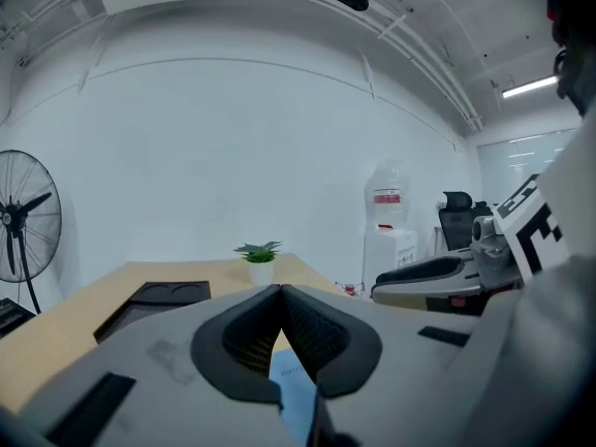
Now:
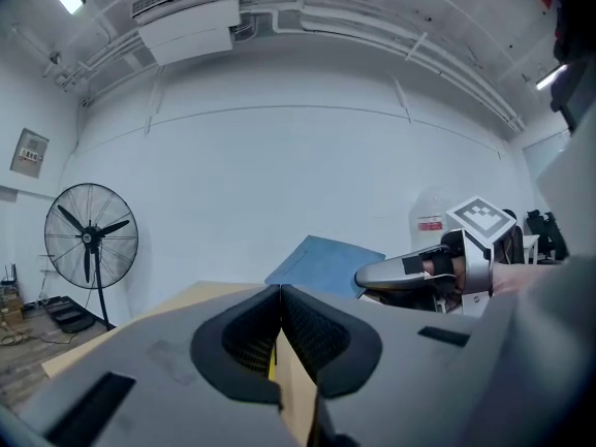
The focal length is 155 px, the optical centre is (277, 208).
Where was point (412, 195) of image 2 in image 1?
[369, 169]
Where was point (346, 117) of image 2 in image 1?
[307, 80]
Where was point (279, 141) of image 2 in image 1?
[227, 96]
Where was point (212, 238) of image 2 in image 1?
[142, 210]
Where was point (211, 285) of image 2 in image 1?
[142, 266]
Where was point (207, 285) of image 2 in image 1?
[138, 266]
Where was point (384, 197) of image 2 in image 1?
[341, 167]
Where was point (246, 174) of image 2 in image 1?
[184, 131]
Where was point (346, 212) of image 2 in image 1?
[299, 179]
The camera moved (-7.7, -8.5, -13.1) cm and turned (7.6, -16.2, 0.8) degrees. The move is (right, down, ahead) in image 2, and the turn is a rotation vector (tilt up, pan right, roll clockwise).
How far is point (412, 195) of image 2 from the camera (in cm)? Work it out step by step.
Match in image 1: (369, 169)
Lens distortion: too large to triangulate
Depth ≈ 103.4 cm
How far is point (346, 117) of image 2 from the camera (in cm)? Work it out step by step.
Match in image 1: (307, 80)
Lens distortion: too large to triangulate
Depth ≈ 113.9 cm
